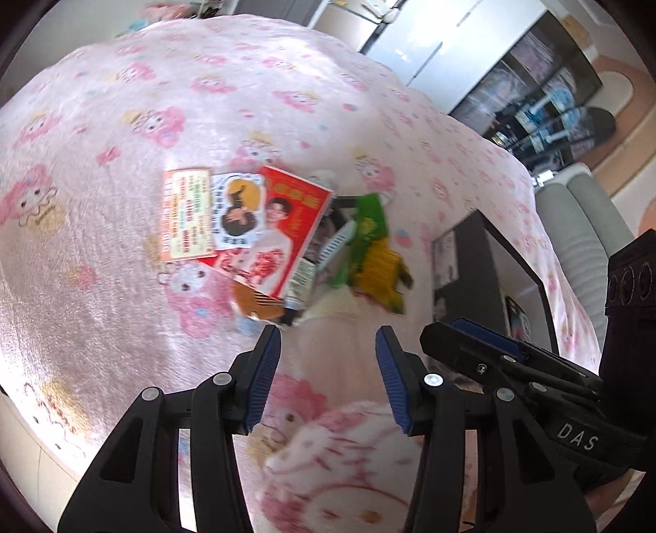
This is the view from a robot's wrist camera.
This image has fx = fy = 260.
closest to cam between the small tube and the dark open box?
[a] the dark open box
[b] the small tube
b
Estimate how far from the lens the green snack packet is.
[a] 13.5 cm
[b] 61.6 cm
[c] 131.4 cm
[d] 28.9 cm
d
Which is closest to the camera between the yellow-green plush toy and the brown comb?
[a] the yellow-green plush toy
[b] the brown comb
b
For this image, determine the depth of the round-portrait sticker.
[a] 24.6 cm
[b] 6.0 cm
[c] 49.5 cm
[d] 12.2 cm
a
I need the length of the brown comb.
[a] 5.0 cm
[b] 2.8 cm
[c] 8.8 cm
a
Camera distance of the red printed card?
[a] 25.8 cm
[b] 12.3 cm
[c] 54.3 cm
a
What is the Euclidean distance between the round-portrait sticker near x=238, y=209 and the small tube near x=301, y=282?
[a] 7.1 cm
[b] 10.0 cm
b
